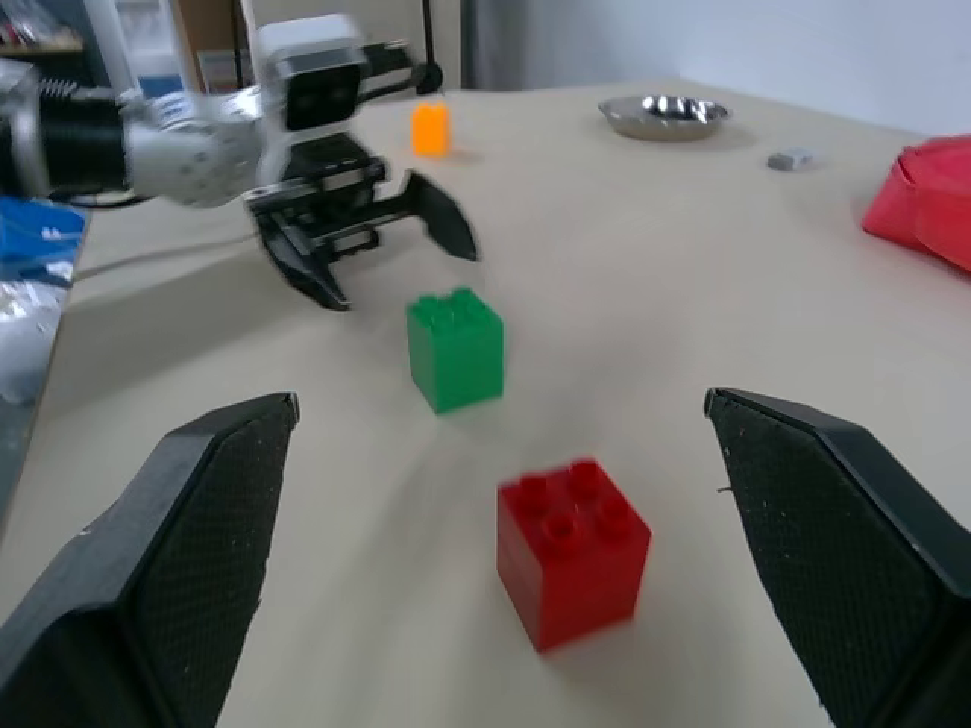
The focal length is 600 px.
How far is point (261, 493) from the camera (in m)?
0.086
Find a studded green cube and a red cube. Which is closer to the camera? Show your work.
Studded green cube: pixel (452, 329), depth ≈ 24.4 cm
Red cube: pixel (574, 542), depth ≈ 15.6 cm
Compare the depths: 15.6 < 24.4
Closer: red cube
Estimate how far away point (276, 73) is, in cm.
28.0
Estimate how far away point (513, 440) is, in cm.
26.0
